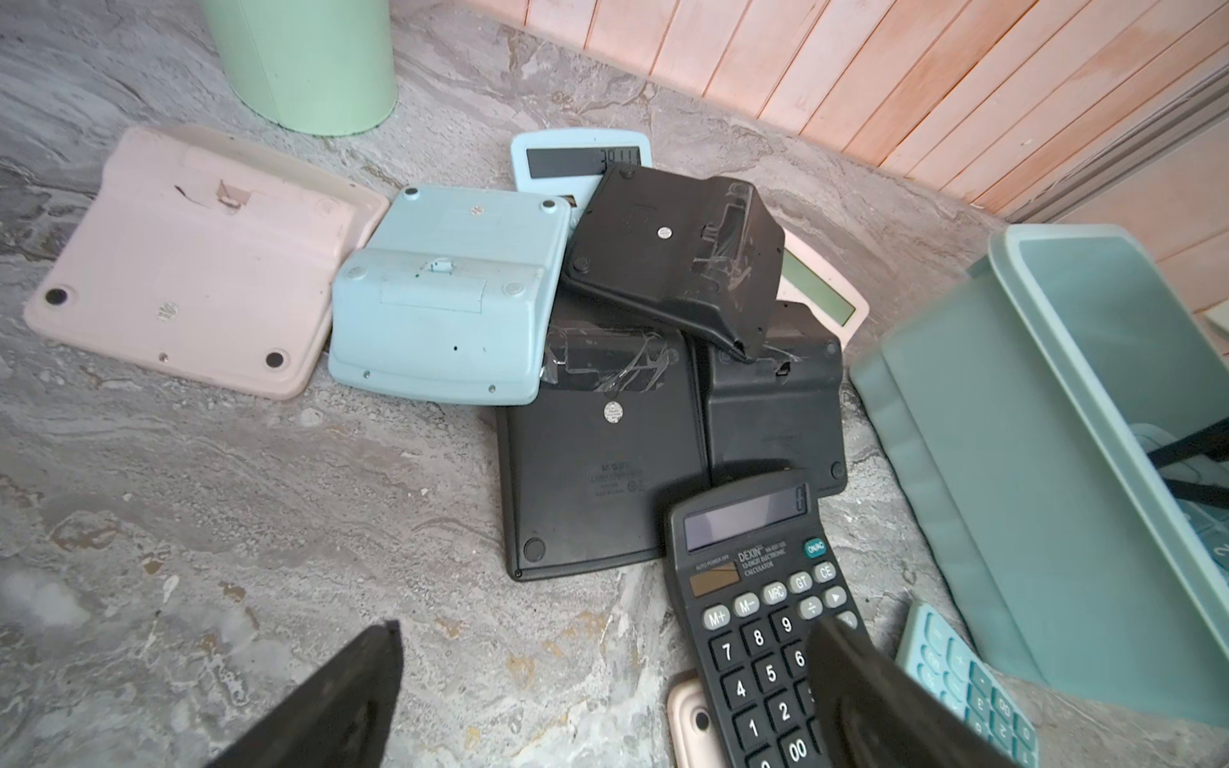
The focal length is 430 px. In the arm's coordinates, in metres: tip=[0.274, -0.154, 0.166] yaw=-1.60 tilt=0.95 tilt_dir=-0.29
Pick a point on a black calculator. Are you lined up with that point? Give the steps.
Black calculator: pixel (765, 598)
Where the gripper would land, going straight down: (506, 619)
Gap right in the picture ≈ 0.143 m
Gap up in the picture ≈ 0.010 m
Picture right, in the arm's axes = (cos(yaw), sin(yaw)) = (cos(-1.60), sin(-1.60)) = (-0.029, -1.000)
Picture up, in the arm's axes = (-sin(yaw), cos(yaw)) = (1.000, -0.029)
Move = gap right * picture right + gap up * picture up = 0.143 * (-0.029, -1.000) + 0.010 * (1.000, -0.029) = (0.006, -0.143) m
Goal = tip + move = (0.274, -0.154) + (0.006, -0.143) = (0.280, -0.297) m
Length of the move = sqrt(0.006^2 + (-0.143)^2) = 0.143 m
Lined up (within 0.02 m)? 0.143 >= 0.02, so no
